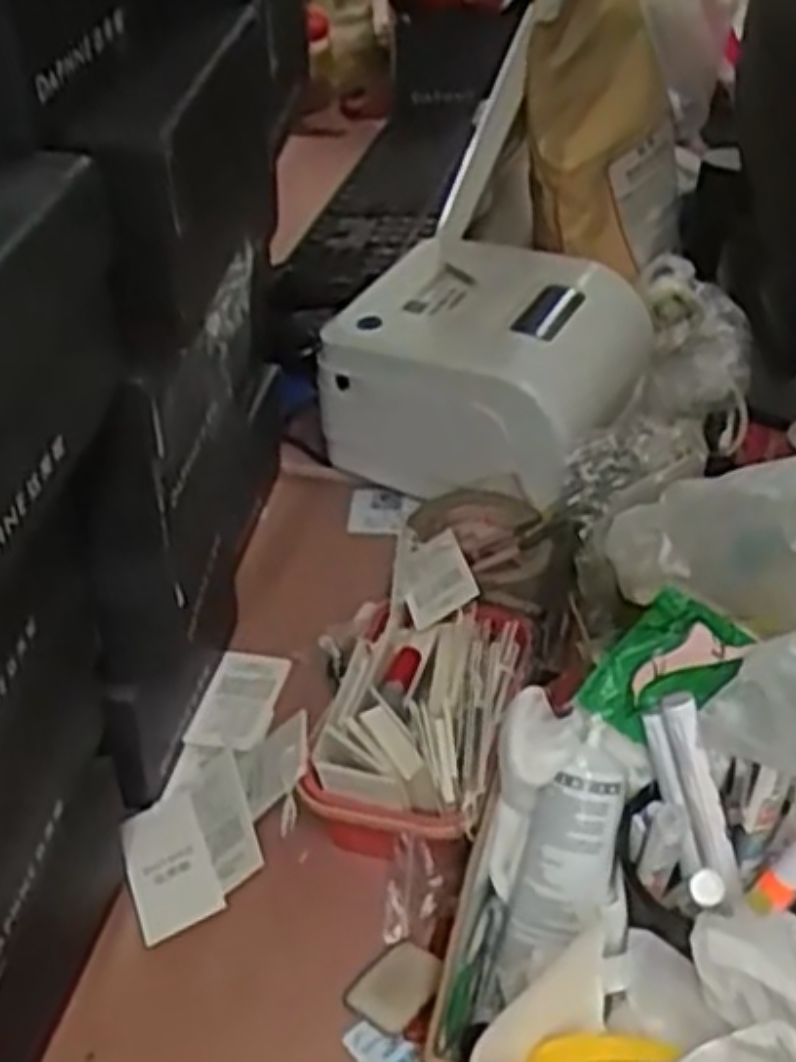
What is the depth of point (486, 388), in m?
0.818
